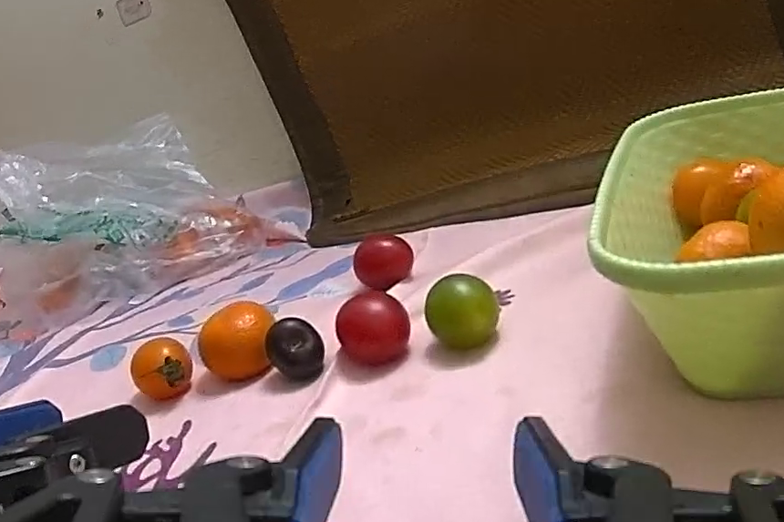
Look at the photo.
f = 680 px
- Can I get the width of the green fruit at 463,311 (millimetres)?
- Roughly 29 mm.
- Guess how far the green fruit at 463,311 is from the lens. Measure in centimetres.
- Roughly 26.0 cm from the viewpoint.
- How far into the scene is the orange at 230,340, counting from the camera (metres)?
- It's 0.295 m away.
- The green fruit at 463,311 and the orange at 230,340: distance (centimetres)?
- Estimated: 10.8 cm.
